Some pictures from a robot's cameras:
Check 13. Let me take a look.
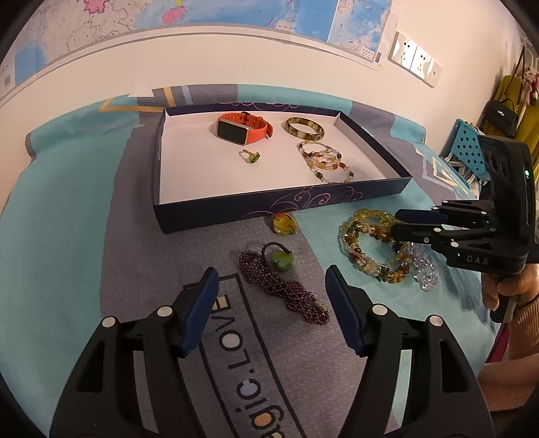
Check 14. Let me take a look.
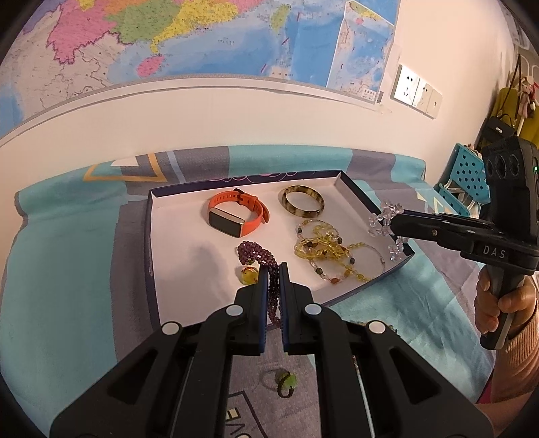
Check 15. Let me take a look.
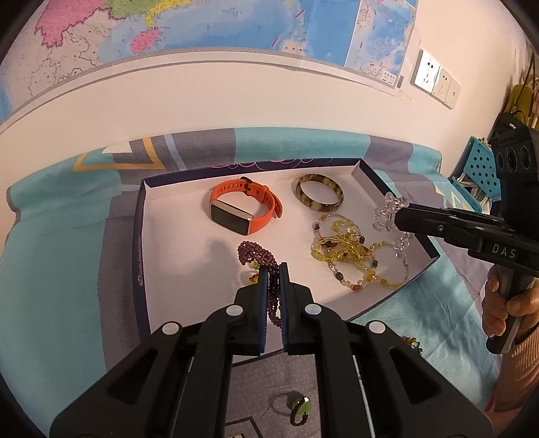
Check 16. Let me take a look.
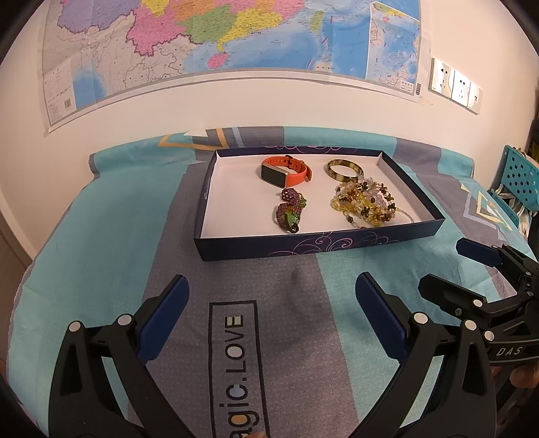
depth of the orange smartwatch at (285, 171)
0.263 m
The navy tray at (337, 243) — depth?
0.193 m
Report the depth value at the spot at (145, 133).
0.340 m
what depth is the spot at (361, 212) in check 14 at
0.301 m
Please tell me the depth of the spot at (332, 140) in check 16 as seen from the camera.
0.366 m
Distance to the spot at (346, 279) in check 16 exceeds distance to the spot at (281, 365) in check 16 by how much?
0.056 m
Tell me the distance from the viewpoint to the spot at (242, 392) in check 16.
0.104 m
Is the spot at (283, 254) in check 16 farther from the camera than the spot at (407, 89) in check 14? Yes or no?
No
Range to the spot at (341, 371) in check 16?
0.116 m
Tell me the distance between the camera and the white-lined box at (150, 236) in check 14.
0.187 m
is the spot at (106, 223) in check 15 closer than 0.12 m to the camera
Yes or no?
No
